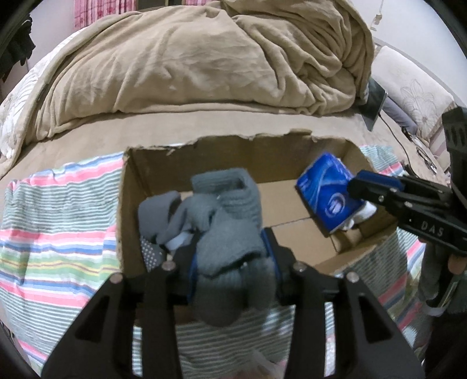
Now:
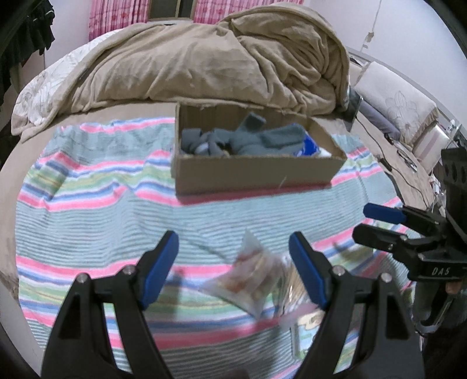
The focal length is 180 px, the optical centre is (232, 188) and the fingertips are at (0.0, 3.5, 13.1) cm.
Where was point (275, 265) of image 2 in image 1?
out of view
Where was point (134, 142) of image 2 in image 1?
[91, 201]
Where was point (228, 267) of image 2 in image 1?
out of view
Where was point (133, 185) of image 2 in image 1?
[94, 285]
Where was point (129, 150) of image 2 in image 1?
[86, 214]
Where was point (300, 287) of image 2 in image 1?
out of view
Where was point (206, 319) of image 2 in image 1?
out of view
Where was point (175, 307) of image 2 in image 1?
out of view
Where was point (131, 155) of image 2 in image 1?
[90, 221]
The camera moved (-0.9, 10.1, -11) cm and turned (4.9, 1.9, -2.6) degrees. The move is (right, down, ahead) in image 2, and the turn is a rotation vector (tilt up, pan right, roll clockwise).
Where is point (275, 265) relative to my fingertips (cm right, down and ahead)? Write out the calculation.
Same point in image 1: out of view, so can't triangulate
Estimated depth ≈ 16.0 cm
Right of the camera ≈ 4.2 cm
Down from the camera ≈ 7.5 cm
Offset = (right, down, depth) - fingertips = (4.2, 7.5, 16.0) - (0.0, 3.5, 13.1) = (4.2, 4.0, 2.9) cm
Between the fingers? no
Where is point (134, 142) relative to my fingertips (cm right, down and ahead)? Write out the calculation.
Same point in image 1: (91, 201)
Lens distortion: too large to triangulate
Estimated depth ≈ 27.0 cm
Right of the camera ≈ -16.8 cm
Down from the camera ≈ -7.9 cm
Offset = (right, down, depth) - fingertips = (-16.8, -7.9, 27.0) - (0.0, 3.5, 13.1) = (-16.8, -11.4, 13.9) cm
Between the fingers? no
